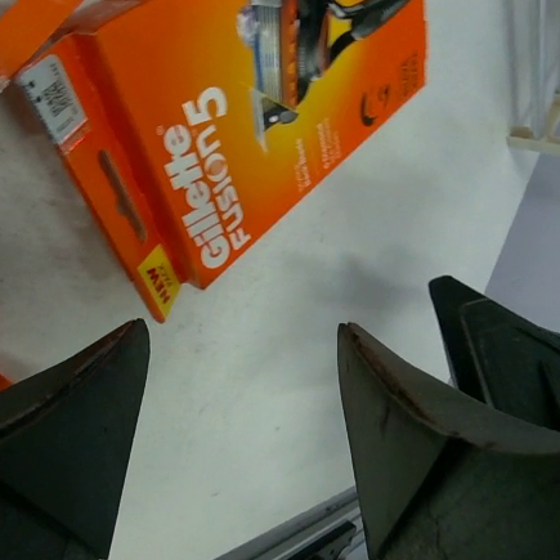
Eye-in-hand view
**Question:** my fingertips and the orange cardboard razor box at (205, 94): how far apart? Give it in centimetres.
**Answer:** 7.7

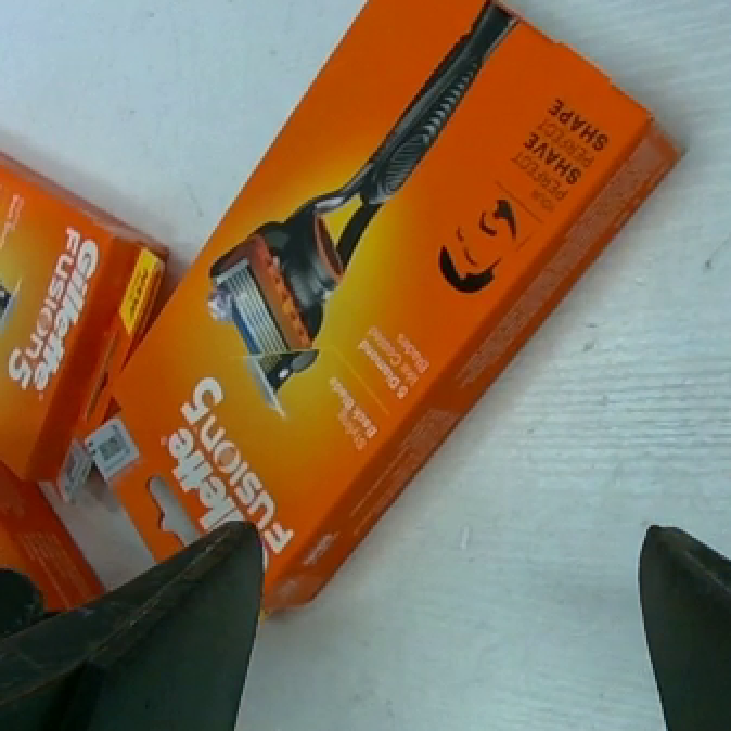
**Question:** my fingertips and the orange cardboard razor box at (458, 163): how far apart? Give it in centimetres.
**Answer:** 11.5

